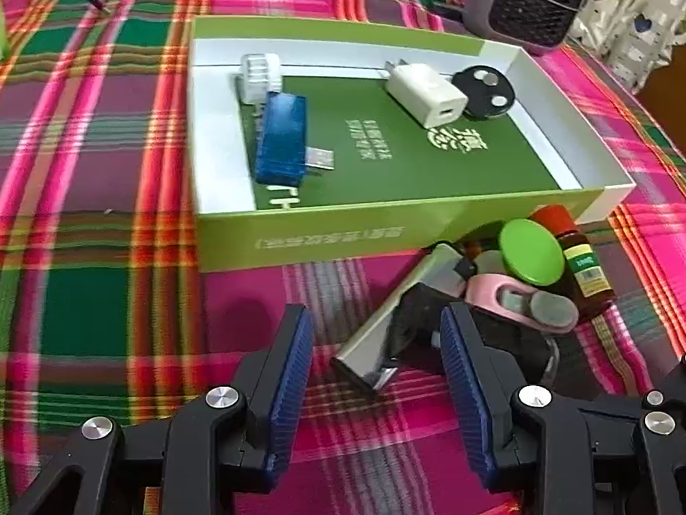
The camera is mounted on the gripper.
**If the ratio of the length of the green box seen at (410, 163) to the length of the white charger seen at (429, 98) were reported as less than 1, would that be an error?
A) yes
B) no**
A)

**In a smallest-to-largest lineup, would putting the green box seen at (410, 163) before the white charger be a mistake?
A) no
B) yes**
B)

